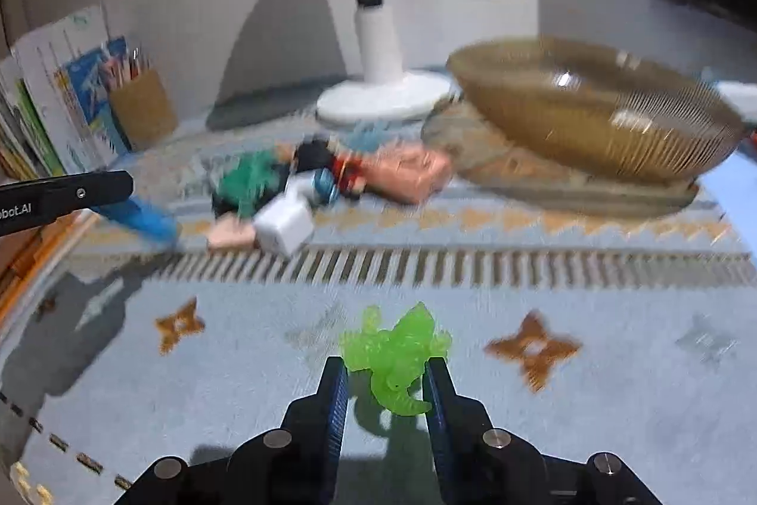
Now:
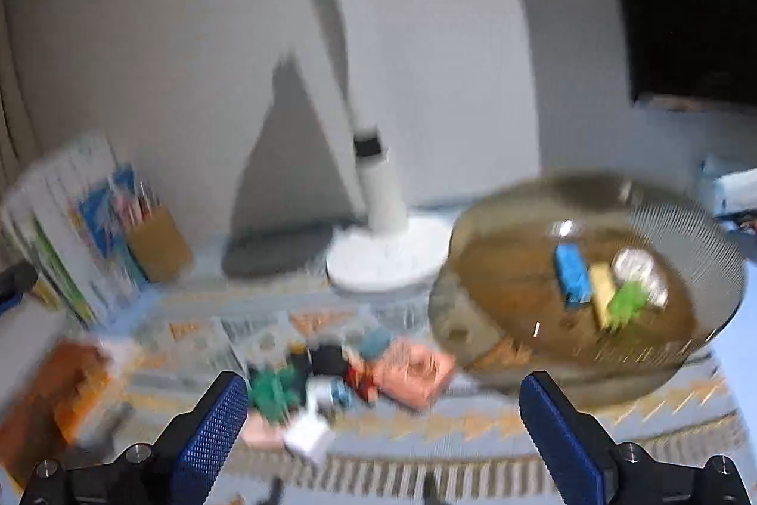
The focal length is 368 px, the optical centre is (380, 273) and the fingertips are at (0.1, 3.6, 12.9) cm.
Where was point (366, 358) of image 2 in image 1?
[354, 149]
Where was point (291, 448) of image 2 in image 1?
[261, 234]
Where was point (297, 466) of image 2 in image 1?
[265, 262]
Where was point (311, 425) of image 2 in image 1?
[288, 206]
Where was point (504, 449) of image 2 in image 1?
[508, 242]
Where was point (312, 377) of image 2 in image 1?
[293, 175]
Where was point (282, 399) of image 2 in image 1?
[258, 178]
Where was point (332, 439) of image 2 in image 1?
[309, 232]
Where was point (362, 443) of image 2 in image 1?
[343, 235]
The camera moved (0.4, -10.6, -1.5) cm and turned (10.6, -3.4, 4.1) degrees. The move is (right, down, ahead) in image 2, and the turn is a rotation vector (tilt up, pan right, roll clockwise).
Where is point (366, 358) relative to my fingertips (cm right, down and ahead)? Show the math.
In image 1: (354, 149)
Lens distortion: small
Corrected for the turn = (354, 149) rotated by (-10.6, 3.4, -4.1) degrees = (371, 223)
Parallax in y = 223 - 358 = -135 px
Pixels from centre = 223 - 273 = -50 px
Depth = (focal length · move down - pixels from centre · move ahead) / parallax = (368 · (-10.6) - (-50) · (-1.5)) / (-135) = (-3900.8 - 75) / (-135) = -3975.8 / (-135) = 29.5 cm
Right of the camera = (x - centre x) · depth / focal length = (366 - 380) · 29.5 / 368 = -1.1 cm
Down from the camera = (y - centre y) · depth / focal length = (358 - 273) · 29.5 / 368 = 6.8 cm
From the fingertips = (right, down, depth) - fingertips = (-1.1, 6.8, 29.5) - (0.1, 3.6, 12.9) = (-1.2, 3.2, 16.6) cm
Would the fingertips close on that exact spot? no
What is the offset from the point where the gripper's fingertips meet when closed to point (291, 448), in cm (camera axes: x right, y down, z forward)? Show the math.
In image 1: (261, 234)
Lens distortion: too large to triangulate
Depth ≈ 24.0 cm
Right of the camera ≈ -6.5 cm
Down from the camera ≈ 12.6 cm
From the fingertips = (right, down, depth) - fingertips = (-6.5, 12.6, 24.0) - (0.1, 3.6, 12.9) = (-6.6, 9.0, 11.1) cm
Would the fingertips close on that exact spot? no
